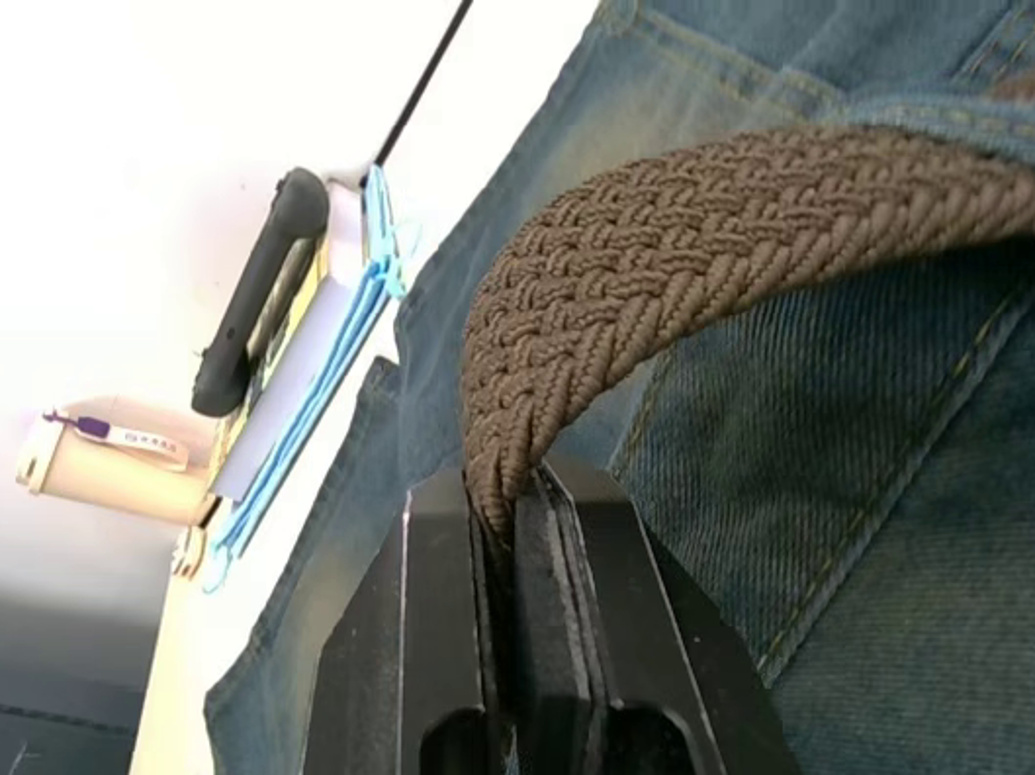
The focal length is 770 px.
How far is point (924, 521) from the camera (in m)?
0.115
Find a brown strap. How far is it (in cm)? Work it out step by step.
Location: (679, 239)
Endpoints: (462, 408), (947, 143)
Size in pixels = √((947 − 462)² + (408 − 143)²) = 553 px
Physical size ≈ 5.6 cm
Depth = focal length × physical size / size in pixels = 770 × 5.6 / 553 = 7.8 cm
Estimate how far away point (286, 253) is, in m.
0.593
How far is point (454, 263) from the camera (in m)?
0.394
